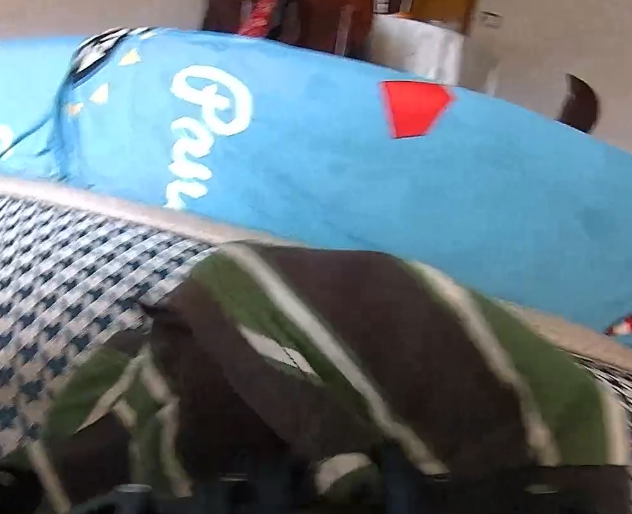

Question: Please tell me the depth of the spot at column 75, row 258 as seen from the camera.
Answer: About 336 millimeters

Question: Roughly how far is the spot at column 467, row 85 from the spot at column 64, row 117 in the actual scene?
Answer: About 1859 millimeters

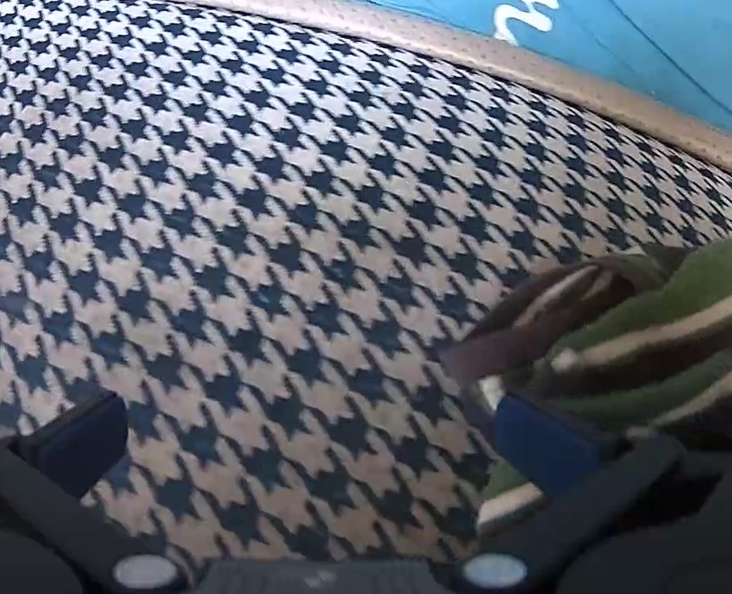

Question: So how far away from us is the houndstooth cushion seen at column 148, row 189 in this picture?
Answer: About 260 millimeters

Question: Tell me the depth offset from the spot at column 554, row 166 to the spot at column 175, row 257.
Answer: About -63 millimeters

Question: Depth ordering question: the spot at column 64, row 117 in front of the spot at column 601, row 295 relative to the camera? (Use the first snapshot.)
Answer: No

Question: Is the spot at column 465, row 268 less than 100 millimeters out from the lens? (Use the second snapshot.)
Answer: No

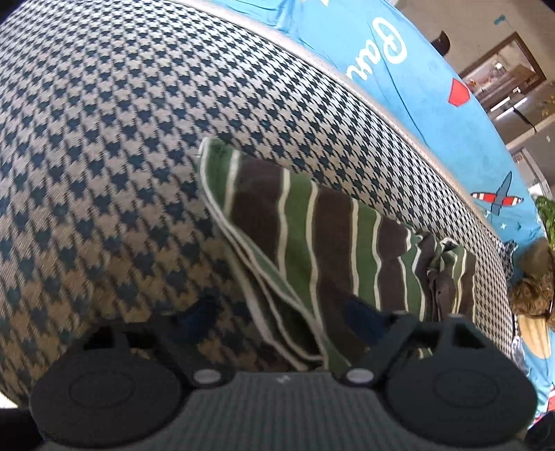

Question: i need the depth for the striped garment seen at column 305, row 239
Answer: About 208 millimeters

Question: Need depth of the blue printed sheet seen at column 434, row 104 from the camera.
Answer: About 400 millimeters

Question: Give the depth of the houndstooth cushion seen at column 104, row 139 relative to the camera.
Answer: About 162 millimeters

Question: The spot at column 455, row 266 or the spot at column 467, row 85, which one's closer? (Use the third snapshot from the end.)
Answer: The spot at column 455, row 266

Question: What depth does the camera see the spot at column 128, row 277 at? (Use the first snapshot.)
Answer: About 325 millimeters

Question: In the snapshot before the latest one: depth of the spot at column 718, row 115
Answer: About 358 millimeters

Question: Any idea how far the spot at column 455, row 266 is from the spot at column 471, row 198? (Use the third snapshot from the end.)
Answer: About 58 millimeters

